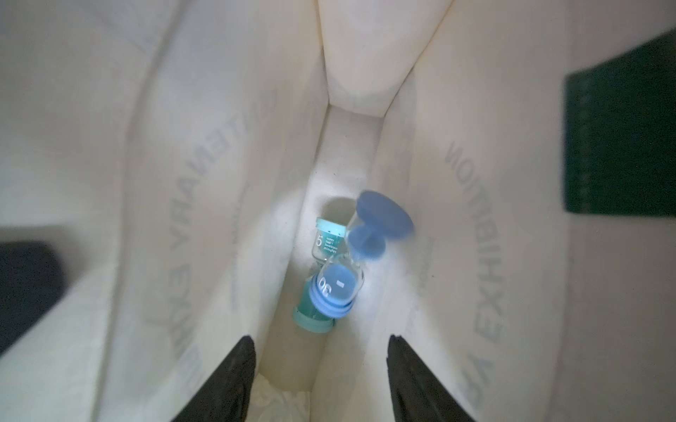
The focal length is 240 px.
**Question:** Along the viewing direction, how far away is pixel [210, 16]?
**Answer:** ~0.075 m

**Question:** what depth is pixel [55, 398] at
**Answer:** ~0.064 m

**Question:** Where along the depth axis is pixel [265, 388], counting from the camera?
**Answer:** ~0.249 m

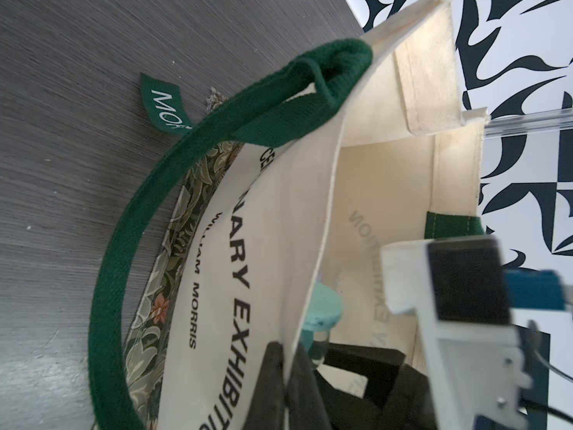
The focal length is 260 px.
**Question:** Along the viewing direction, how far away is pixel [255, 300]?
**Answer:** ~0.098 m

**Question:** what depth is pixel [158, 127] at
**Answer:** ~0.229 m

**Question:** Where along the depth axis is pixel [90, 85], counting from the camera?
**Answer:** ~0.198 m

